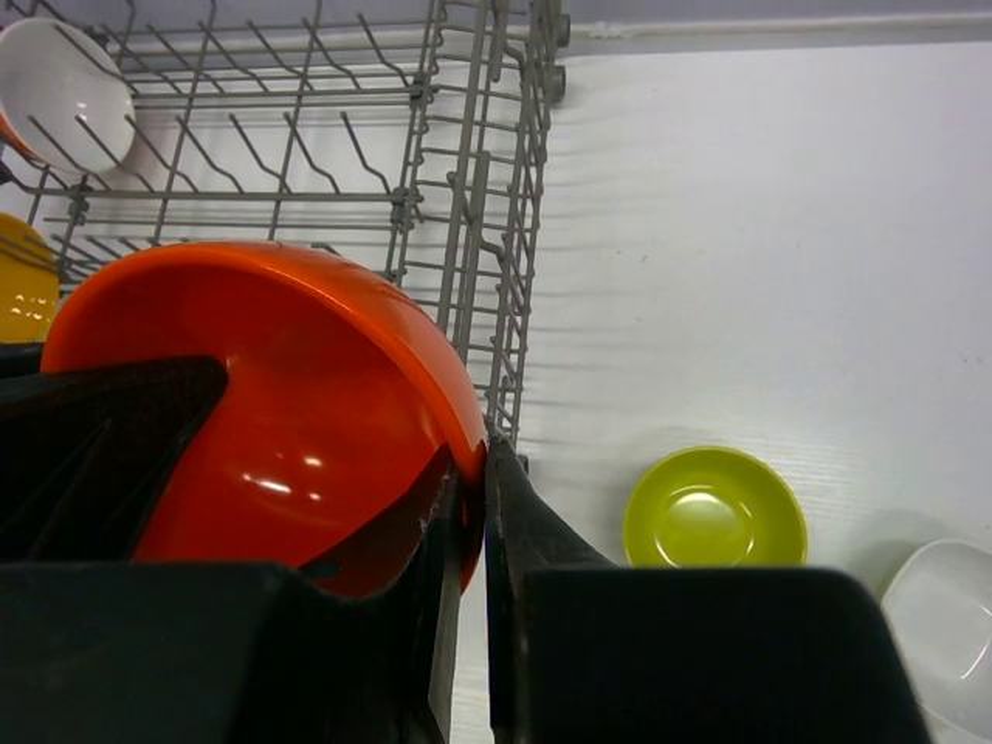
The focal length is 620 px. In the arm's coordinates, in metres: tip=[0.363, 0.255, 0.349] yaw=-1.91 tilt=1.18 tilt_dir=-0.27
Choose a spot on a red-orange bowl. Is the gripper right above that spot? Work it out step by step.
Red-orange bowl: pixel (349, 388)
Going straight down, the gripper lands at: (477, 455)
Error right in the image ≈ -0.043 m
Error up in the image ≈ 0.025 m
Image right, in the arm's axes = (cos(yaw), sin(yaw)) = (cos(-1.91), sin(-1.91)) = (-0.333, -0.943)
Image up, in the arm's axes = (-sin(yaw), cos(yaw)) = (0.943, -0.333)
Move = error right × image right + error up × image up = -0.043 × (-0.333, -0.943) + 0.025 × (0.943, -0.333) = (0.038, 0.032) m
Goal = tip + move = (0.363, 0.255) + (0.038, 0.032) = (0.401, 0.287) m
Distance to move = √(0.038² + 0.032²) = 0.050 m
Lined up (within 0.02 m)? 0.050 ≥ 0.02, so no
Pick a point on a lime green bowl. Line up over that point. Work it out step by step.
Lime green bowl: pixel (710, 507)
Going straight down, the gripper lands at: (477, 455)
Error right in the image ≈ 0.101 m
Error up in the image ≈ 0.012 m (as if seen from straight overhead; perspective puts the point's pixel below the landing spot)
Image right, in the arm's axes = (cos(yaw), sin(yaw)) = (cos(-1.91), sin(-1.91)) = (-0.333, -0.943)
Image up, in the arm's axes = (-sin(yaw), cos(yaw)) = (0.943, -0.333)
Move = error right × image right + error up × image up = 0.101 × (-0.333, -0.943) + 0.012 × (0.943, -0.333) = (-0.022, -0.099) m
Goal = tip + move = (0.363, 0.255) + (-0.022, -0.099) = (0.341, 0.156) m
Distance to move = √((-0.022)² + (-0.099)²) = 0.101 m
Lined up to begin with (within 0.02 m)? 0.101 ≥ 0.02, so no
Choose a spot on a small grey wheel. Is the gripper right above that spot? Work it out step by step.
Small grey wheel: pixel (560, 78)
Going straight down, the gripper lands at: (477, 455)
Error right in the image ≈ 0.014 m
Error up in the image ≈ 0.355 m
Image right, in the arm's axes = (cos(yaw), sin(yaw)) = (cos(-1.91), sin(-1.91)) = (-0.333, -0.943)
Image up, in the arm's axes = (-sin(yaw), cos(yaw)) = (0.943, -0.333)
Move = error right × image right + error up × image up = 0.014 × (-0.333, -0.943) + 0.355 × (0.943, -0.333) = (0.330, -0.131) m
Goal = tip + move = (0.363, 0.255) + (0.330, -0.131) = (0.693, 0.124) m
Distance to move = √(0.330² + (-0.131)²) = 0.355 m
Lined up (within 0.02 m)? 0.355 ≥ 0.02, so no
